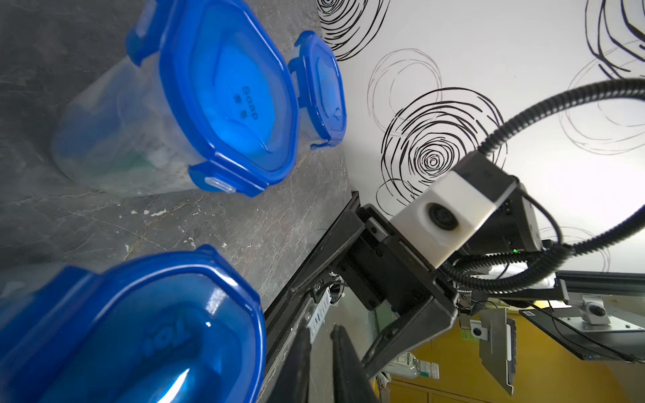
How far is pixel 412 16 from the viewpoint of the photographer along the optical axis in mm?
548

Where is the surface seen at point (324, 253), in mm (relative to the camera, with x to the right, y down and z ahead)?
(3, 34, 167)

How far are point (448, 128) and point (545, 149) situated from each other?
0.711 feet

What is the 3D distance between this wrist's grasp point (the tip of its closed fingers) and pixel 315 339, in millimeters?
384

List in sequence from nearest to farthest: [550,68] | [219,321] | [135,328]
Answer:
[135,328] → [219,321] → [550,68]

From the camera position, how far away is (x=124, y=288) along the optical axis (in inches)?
2.41

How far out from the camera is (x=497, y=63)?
1.695ft

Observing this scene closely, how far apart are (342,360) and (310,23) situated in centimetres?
62.8

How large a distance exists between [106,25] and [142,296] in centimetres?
22.8

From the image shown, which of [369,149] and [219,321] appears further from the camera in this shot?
[369,149]

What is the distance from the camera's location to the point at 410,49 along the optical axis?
57.0cm

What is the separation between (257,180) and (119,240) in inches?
5.83

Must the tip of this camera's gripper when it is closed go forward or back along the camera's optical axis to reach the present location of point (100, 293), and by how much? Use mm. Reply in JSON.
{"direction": "back", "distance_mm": 38}

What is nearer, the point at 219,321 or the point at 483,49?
the point at 219,321

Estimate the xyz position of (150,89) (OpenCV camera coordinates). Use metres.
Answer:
(-0.065, -0.041, 0.086)

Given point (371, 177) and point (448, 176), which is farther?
point (371, 177)

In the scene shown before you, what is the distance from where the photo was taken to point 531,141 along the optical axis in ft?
1.77

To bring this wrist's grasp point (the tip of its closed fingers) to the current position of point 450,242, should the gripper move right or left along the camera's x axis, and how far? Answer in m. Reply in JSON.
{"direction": "right", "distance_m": 0.086}

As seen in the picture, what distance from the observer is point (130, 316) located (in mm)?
63

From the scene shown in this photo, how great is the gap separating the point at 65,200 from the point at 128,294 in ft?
0.49

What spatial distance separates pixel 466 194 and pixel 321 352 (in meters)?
0.43

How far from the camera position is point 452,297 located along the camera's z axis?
0.558 ft

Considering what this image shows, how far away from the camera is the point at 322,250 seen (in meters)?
0.17

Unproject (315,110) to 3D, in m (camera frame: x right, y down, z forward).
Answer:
(-0.004, -0.069, 0.179)

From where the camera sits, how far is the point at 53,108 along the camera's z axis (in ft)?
0.49

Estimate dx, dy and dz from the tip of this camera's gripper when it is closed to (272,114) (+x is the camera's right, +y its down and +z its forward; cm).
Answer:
(-2.6, -9.6, 2.8)

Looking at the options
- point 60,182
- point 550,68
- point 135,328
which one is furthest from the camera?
point 550,68
